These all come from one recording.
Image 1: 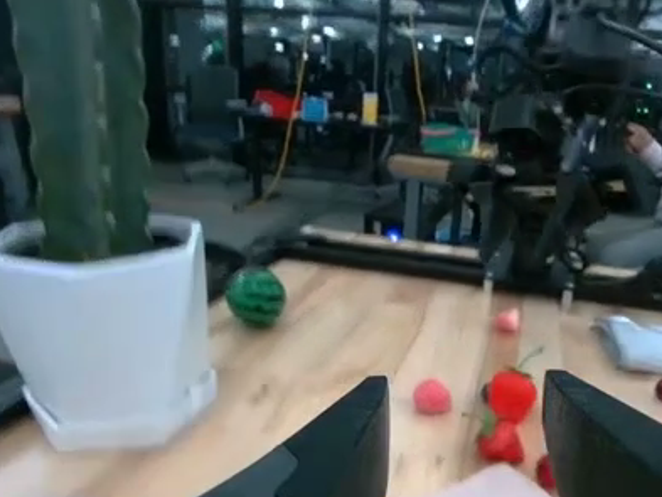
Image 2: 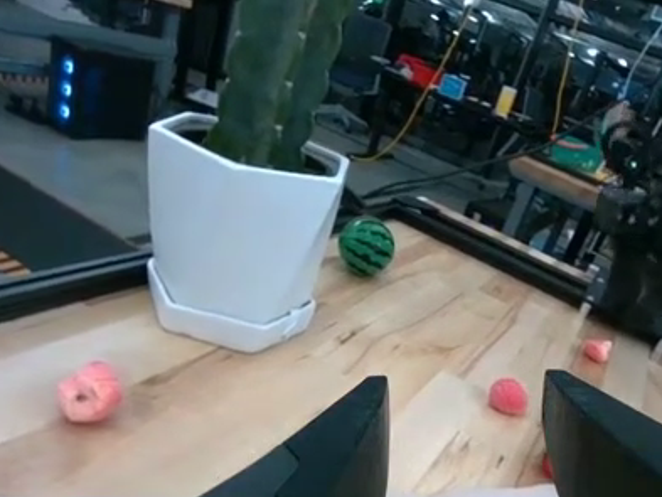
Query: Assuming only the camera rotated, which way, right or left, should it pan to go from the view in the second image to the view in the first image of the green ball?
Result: right
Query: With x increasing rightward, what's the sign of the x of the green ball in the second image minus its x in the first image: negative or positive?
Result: positive
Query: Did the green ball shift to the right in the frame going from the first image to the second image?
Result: yes
